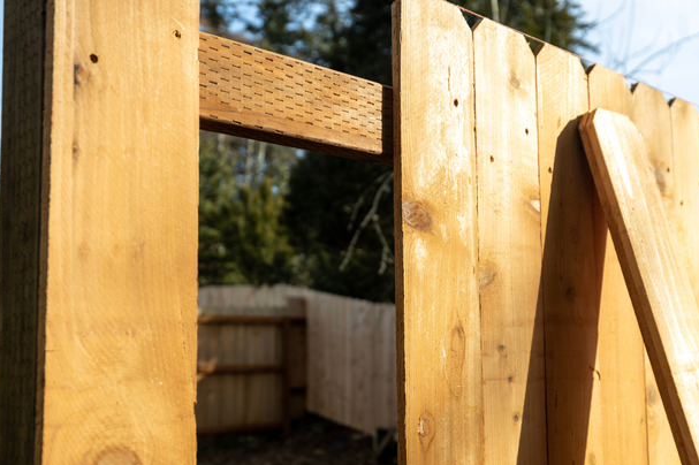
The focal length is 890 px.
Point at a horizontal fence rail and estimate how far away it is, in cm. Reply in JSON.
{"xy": [291, 103], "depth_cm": 101.7}
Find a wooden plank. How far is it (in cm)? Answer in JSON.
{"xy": [508, 268], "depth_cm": 116.0}
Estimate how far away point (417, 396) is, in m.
1.047
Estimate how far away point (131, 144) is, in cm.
89.1
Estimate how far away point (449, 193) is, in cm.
110.6
